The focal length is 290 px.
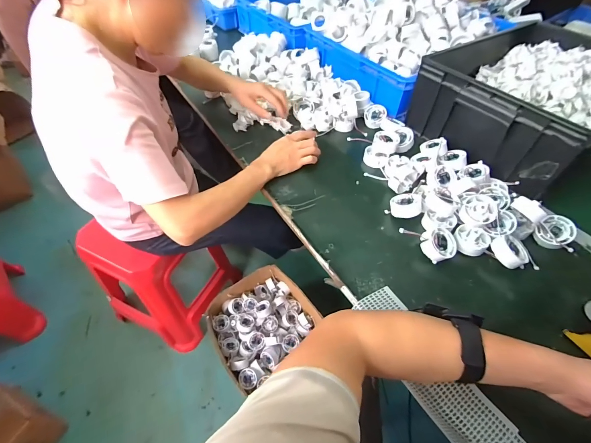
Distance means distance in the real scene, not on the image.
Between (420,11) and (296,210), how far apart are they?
2.115 feet

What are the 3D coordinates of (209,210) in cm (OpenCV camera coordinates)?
(-14.8, -2.0, 50.3)

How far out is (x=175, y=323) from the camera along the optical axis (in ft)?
3.310

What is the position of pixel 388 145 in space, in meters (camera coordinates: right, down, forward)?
(0.205, -0.167, 0.646)

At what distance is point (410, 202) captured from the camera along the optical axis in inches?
21.47

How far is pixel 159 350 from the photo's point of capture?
1.112m

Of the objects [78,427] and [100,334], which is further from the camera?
[100,334]

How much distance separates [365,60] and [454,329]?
66.9 centimetres

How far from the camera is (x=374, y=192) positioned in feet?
2.008

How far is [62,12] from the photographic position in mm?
467

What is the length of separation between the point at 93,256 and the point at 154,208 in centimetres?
55.9

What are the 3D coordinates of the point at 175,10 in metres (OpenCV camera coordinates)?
(-0.213, -0.373, 0.518)

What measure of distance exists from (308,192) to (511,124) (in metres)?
0.390

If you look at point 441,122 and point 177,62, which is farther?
point 177,62

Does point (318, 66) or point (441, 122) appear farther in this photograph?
point (318, 66)

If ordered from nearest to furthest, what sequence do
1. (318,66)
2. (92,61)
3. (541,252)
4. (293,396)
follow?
(293,396), (92,61), (541,252), (318,66)

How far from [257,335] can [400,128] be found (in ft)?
2.388

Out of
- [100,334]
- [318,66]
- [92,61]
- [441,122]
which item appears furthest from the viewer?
[100,334]

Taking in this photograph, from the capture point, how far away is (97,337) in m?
1.146

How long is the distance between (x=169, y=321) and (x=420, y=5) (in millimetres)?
1198

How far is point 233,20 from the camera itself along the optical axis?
115.5 cm

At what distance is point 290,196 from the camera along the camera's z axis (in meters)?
0.589

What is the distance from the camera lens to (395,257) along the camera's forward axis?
513mm
